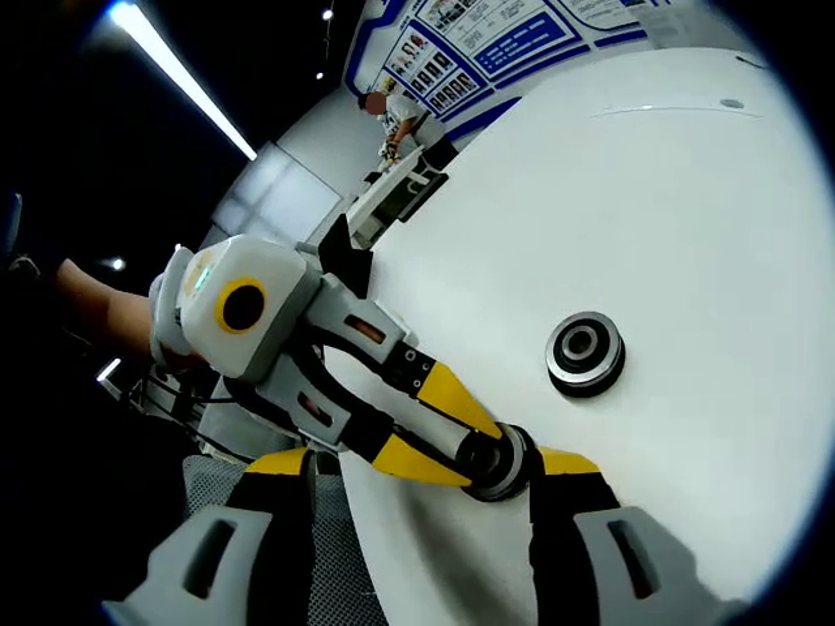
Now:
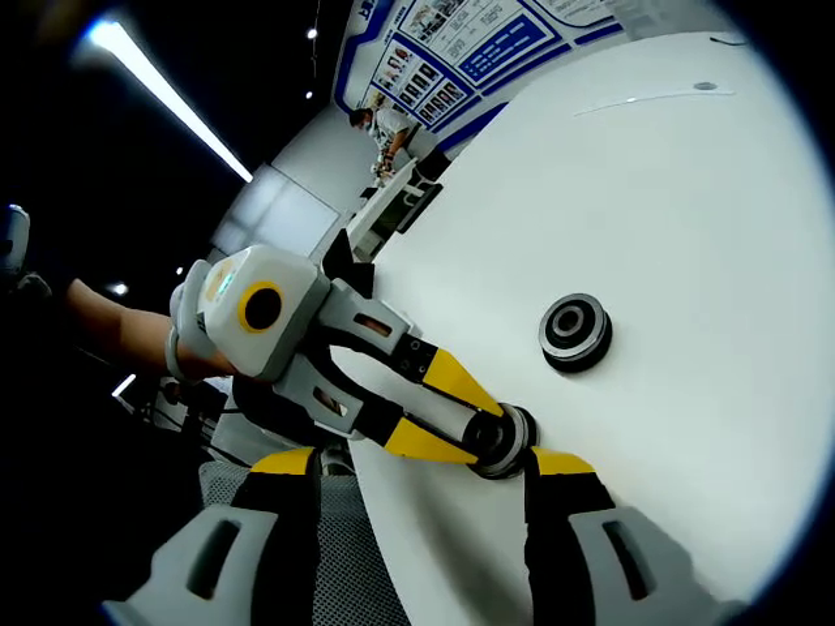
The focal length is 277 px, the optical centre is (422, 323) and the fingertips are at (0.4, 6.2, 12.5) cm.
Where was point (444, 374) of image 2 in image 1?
[440, 390]
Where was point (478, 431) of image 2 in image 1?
[472, 453]
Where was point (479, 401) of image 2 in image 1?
[476, 420]
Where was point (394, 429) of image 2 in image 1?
[383, 446]
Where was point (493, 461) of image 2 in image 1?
[488, 485]
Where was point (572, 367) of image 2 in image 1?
[579, 392]
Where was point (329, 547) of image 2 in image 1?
[318, 548]
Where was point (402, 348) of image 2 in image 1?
[396, 358]
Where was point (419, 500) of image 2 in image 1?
[406, 514]
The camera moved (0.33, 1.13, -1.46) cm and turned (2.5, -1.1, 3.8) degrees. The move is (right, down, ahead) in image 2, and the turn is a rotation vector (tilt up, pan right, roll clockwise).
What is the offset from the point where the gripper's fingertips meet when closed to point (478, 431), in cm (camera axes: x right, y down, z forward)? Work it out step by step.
Same point in image 1: (472, 453)
Lens distortion: too large to triangulate
Estimated depth ≈ 14.0 cm
Right of the camera ≈ 3.0 cm
Down from the camera ≈ 5.8 cm
From the fingertips = (right, down, depth) − fingertips = (3.0, 5.8, 14.0) − (0.4, 6.2, 12.5) = (2.6, -0.4, 1.5) cm
Between the fingers? maybe
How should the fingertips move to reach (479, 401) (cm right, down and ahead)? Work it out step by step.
Same point in image 1: (476, 420)
Lens distortion: too large to triangulate
Estimated depth ≈ 13.3 cm
Right of the camera ≈ 2.8 cm
Down from the camera ≈ 3.9 cm
From the fingertips = (right, down, depth) − fingertips = (2.8, 3.9, 13.3) − (0.4, 6.2, 12.5) = (2.4, -2.3, 0.8) cm
Between the fingers? no
